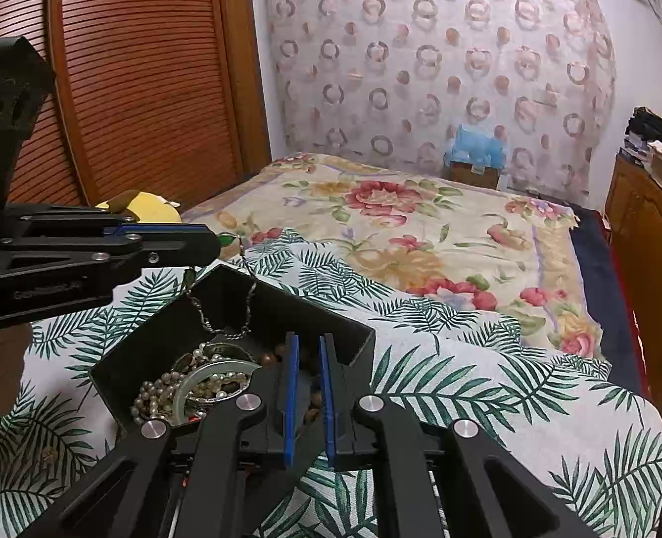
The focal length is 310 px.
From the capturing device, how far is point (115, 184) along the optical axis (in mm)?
758

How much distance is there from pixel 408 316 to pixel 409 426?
54.1cm

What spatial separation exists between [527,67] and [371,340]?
196.0 centimetres

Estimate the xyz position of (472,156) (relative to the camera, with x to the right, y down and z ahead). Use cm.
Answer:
(86.1, -67.1, 160.4)

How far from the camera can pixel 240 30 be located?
150.2cm

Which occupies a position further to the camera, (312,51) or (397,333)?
(312,51)

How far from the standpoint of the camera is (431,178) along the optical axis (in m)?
1.198

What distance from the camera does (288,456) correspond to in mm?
67

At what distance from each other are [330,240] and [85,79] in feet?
2.977

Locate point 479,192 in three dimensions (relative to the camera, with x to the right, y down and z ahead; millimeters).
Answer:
(599, -302, 1097)

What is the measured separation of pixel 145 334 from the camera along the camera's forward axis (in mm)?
172

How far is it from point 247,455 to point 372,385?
14.2 cm

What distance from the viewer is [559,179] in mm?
1442

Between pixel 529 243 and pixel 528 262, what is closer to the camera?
pixel 528 262

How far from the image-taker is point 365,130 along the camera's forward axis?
1.901 metres

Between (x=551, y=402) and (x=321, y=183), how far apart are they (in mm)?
1135

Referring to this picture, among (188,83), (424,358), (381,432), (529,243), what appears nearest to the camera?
(381,432)

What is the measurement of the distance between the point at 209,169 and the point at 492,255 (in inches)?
42.47

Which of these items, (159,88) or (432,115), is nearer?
(159,88)

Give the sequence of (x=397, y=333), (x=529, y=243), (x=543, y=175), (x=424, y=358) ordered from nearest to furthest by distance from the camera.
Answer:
(x=424, y=358) → (x=397, y=333) → (x=529, y=243) → (x=543, y=175)

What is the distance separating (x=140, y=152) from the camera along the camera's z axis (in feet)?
2.676

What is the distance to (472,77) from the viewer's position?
1.417 m

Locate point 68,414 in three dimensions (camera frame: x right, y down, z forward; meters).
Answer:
(-0.216, 0.124, 0.160)
